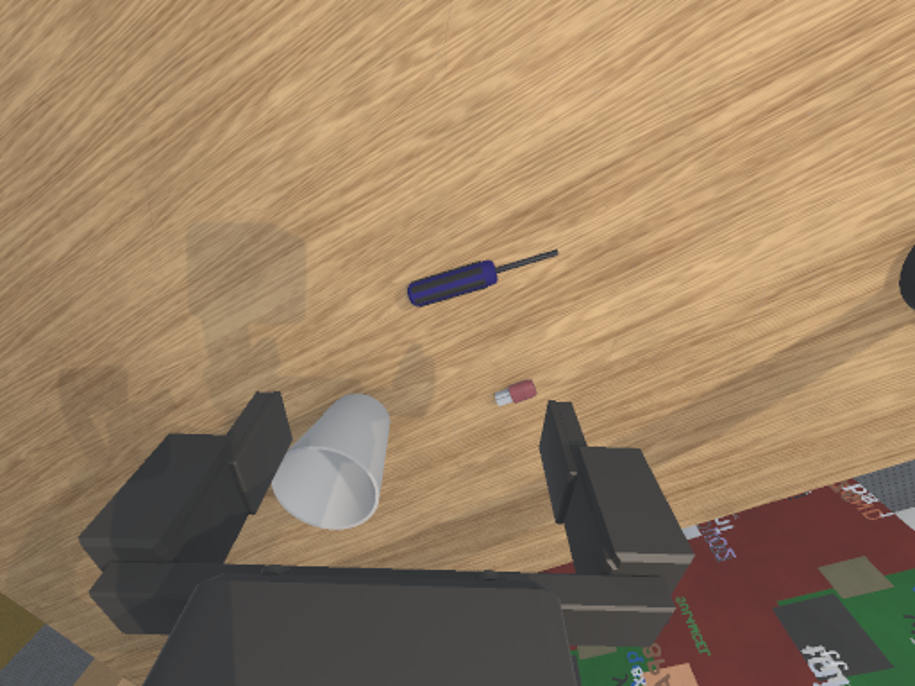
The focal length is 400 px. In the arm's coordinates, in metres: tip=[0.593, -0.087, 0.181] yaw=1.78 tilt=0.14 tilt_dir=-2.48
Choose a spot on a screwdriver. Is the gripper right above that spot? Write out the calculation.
Screwdriver: at (463, 279)
Going straight down, the gripper lands at: (462, 253)
Offset right in the picture ≈ 0.004 m
Offset up in the picture ≈ -0.017 m
Picture right, in the arm's axes = (cos(yaw), sin(yaw)) = (cos(1.78), sin(1.78)) = (-0.208, 0.978)
Picture up, in the arm's axes = (-sin(yaw), cos(yaw)) = (-0.978, -0.208)
Move = offset right × picture right + offset up × picture up = 0.004 × (-0.208, 0.978) + (-0.017) × (-0.978, -0.208) = (0.016, 0.007) m
Goal = tip + move = (0.593, -0.087) + (0.016, 0.007) = (0.609, -0.080) m
Length of the move = √(0.016² + 0.007²) = 0.017 m
Lined up (within 0.02 m)? 0.017 < 0.02, so yes
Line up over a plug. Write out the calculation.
Plug: at (517, 393)
Going straight down, the gripper lands at: (462, 253)
Offset right in the picture ≈ 0.058 m
Offset up in the picture ≈ -0.125 m
Picture right, in the arm's axes = (cos(yaw), sin(yaw)) = (cos(1.78), sin(1.78)) = (-0.208, 0.978)
Picture up, in the arm's axes = (-sin(yaw), cos(yaw)) = (-0.978, -0.208)
Move = offset right × picture right + offset up × picture up = 0.058 × (-0.208, 0.978) + (-0.125) × (-0.978, -0.208) = (0.110, 0.083) m
Goal = tip + move = (0.593, -0.087) + (0.110, 0.083) = (0.703, -0.004) m
Length of the move = √(0.110² + 0.083²) = 0.138 m
Lined up already (within 0.02 m)? 0.138 ≥ 0.02, so no
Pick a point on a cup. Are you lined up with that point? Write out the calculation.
Cup: at (331, 476)
Going straight down, the gripper lands at: (462, 253)
Offset right in the picture ≈ -0.114 m
Offset up in the picture ≈ -0.208 m
Picture right, in the arm's axes = (cos(yaw), sin(yaw)) = (cos(1.78), sin(1.78)) = (-0.208, 0.978)
Picture up, in the arm's axes = (-sin(yaw), cos(yaw)) = (-0.978, -0.208)
Move = offset right × picture right + offset up × picture up = -0.114 × (-0.208, 0.978) + (-0.208) × (-0.978, -0.208) = (0.227, -0.068) m
Goal = tip + move = (0.593, -0.087) + (0.227, -0.068) = (0.820, -0.155) m
Length of the move = √(0.227² + (-0.068)²) = 0.237 m
Lined up (within 0.02 m)? 0.237 ≥ 0.02, so no
